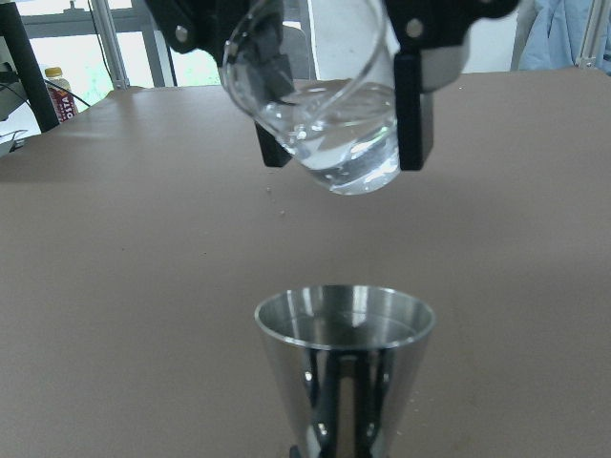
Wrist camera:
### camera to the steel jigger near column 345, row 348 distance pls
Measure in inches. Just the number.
3.7

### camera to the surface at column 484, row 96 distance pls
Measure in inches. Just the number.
36.5

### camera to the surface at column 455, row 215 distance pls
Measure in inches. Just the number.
20.0

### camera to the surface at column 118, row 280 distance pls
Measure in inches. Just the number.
17.3

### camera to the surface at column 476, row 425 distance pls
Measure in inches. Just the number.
11.1

